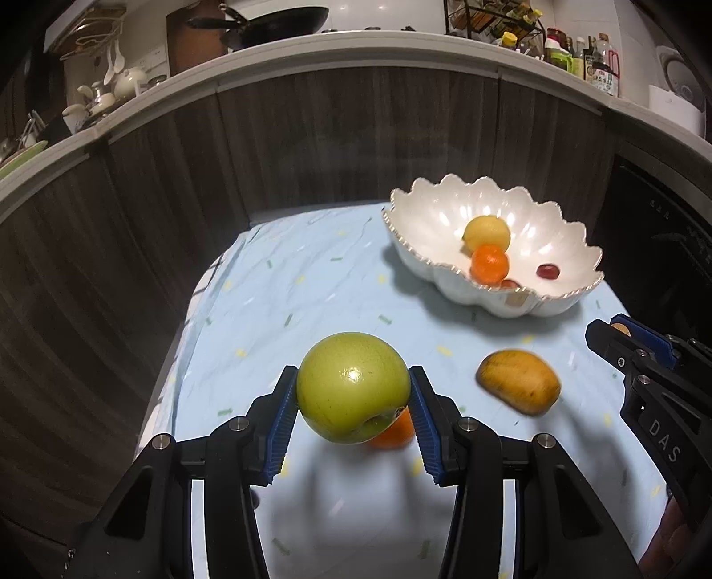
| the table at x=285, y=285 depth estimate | 318 mm. |
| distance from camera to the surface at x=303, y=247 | 376 mm. |
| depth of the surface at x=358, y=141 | 494 mm. |
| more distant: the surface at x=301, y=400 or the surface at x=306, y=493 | The surface at x=306, y=493. |
